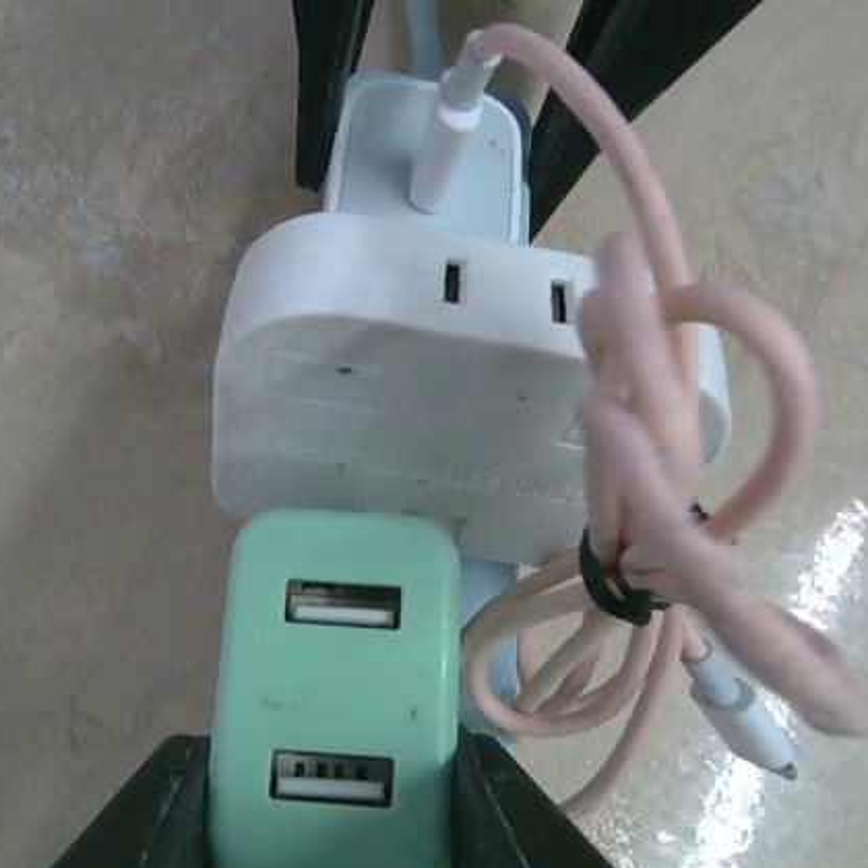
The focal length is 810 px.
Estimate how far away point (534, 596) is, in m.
0.102
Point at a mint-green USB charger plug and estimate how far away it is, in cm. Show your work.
Pixel: (333, 724)
Edge pixels: (218, 696), (457, 711)
Apparent size = √((457 - 218)² + (711 - 696)²) = 239 px
Real size ≈ 2.5 cm
Depth = focal length × real size / apparent size = 810 × 2.5 / 239 = 8.5 cm
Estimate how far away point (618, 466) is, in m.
0.074
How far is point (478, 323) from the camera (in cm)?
8.8
